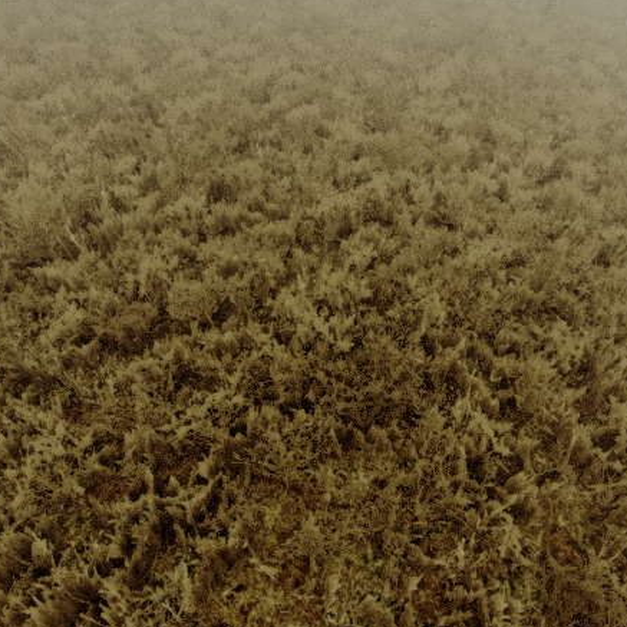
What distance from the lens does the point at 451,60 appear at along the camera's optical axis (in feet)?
29.4

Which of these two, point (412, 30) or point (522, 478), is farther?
point (412, 30)

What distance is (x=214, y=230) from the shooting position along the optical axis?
18.8 feet

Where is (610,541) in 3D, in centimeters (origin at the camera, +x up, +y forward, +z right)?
(-154, 314, 203)

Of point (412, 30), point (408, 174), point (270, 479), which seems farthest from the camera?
point (412, 30)

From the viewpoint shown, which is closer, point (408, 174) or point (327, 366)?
point (327, 366)

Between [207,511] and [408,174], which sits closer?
[207,511]

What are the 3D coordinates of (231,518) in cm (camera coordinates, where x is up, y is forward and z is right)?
(-144, 351, -57)

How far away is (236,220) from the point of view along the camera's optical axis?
5666 mm

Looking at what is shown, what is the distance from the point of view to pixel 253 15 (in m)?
11.3

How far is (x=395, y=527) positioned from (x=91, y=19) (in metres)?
13.2

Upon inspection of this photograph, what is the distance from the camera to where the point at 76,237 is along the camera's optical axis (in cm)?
533

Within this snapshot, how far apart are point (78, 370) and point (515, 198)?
5.27 metres

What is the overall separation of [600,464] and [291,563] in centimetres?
231

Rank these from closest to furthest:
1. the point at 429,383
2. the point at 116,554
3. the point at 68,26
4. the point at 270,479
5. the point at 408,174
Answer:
the point at 116,554 < the point at 270,479 < the point at 429,383 < the point at 408,174 < the point at 68,26

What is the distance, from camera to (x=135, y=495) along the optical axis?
3565mm

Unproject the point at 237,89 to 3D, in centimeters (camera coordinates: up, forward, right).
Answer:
(401, 793, -134)

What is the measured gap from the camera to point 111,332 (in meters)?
4.11

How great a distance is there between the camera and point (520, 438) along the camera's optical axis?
3.70 meters

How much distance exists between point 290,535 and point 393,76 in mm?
8719

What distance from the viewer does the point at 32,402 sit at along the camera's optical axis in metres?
4.10

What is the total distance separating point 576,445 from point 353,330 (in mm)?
2120

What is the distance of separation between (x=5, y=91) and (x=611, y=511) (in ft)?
32.5
